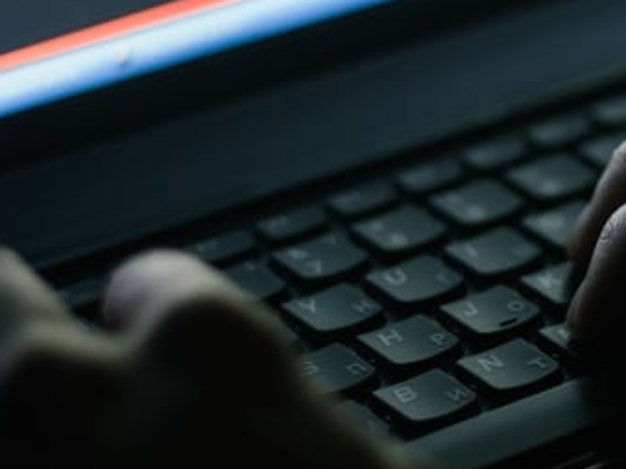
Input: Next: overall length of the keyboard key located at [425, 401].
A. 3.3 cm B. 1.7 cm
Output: B. 1.7 cm
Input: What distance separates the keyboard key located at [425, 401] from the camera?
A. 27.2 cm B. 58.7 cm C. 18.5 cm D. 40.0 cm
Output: D. 40.0 cm
